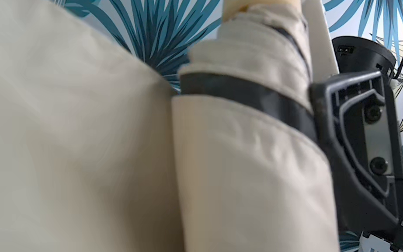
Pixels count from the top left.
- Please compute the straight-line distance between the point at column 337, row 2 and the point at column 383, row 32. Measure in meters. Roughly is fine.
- 0.14 m
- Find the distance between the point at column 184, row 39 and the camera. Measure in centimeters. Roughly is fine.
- 75 cm
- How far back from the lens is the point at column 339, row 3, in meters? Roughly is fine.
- 0.68 m
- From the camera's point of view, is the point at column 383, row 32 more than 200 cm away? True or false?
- false
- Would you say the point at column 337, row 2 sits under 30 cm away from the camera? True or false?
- false
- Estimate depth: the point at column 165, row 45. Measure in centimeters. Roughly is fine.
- 76 cm
